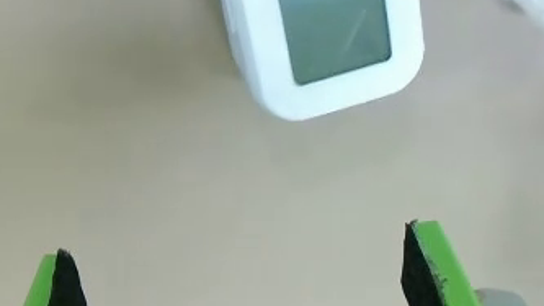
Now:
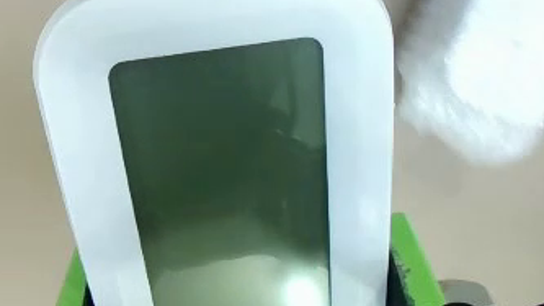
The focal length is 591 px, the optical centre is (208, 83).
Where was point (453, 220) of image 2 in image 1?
[518, 106]
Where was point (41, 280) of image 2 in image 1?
[48, 224]
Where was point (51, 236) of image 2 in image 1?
[57, 166]
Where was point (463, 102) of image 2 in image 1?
out of view
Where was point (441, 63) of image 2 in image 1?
out of view
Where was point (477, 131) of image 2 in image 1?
out of view
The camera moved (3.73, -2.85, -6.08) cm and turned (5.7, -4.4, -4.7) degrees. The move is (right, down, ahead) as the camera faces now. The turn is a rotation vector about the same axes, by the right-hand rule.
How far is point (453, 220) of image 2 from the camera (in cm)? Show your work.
Match in image 1: (518, 106)
Lens distortion: too large to triangulate
Depth ≈ 33.4 cm
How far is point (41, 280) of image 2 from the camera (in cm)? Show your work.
Match in image 1: (48, 224)
Lens distortion: too large to triangulate
Depth ≈ 33.0 cm
